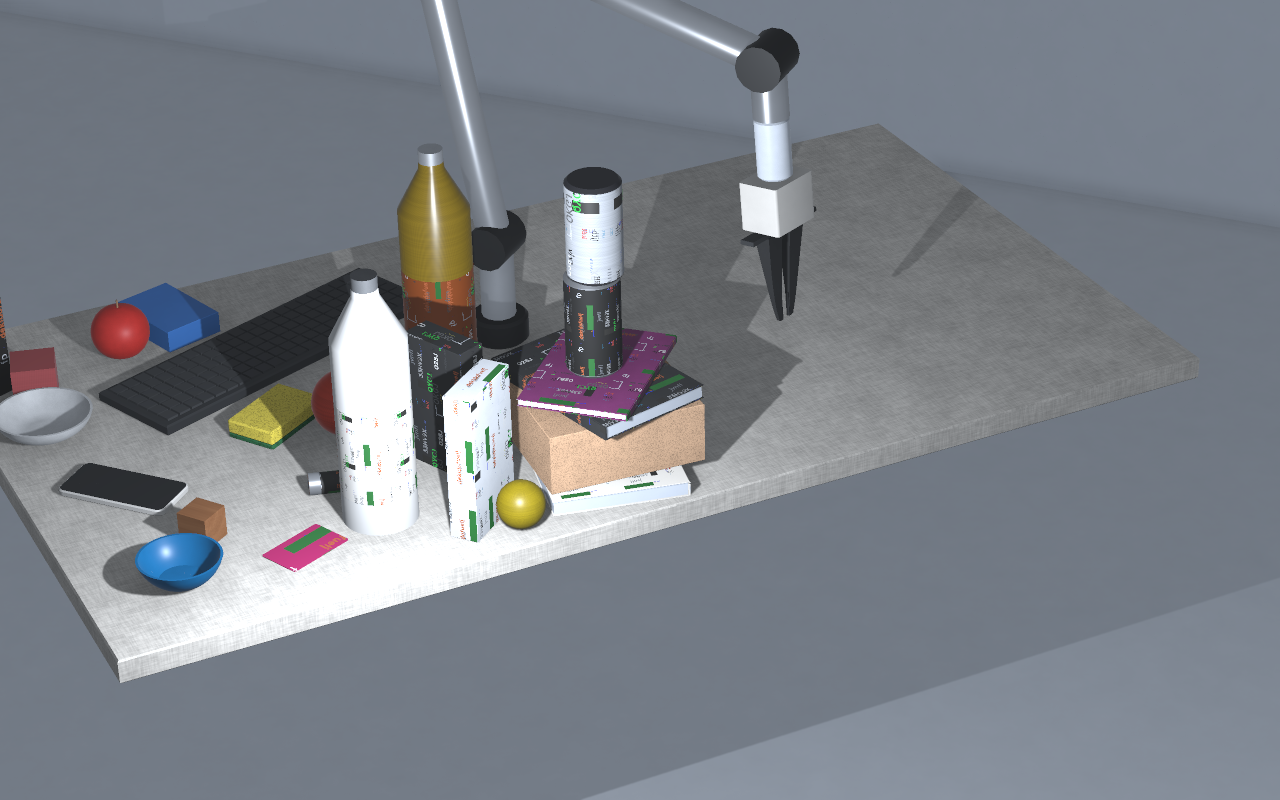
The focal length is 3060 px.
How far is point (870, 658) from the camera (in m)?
4.882
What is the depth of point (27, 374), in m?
3.711
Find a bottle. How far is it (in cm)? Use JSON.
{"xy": [436, 248], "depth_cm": 364.8}
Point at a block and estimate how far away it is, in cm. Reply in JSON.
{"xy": [33, 369], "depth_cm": 371.2}
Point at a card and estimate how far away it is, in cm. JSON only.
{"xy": [305, 547], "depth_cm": 345.1}
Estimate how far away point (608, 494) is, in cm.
350.3
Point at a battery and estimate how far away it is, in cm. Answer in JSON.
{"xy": [323, 482], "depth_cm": 353.5}
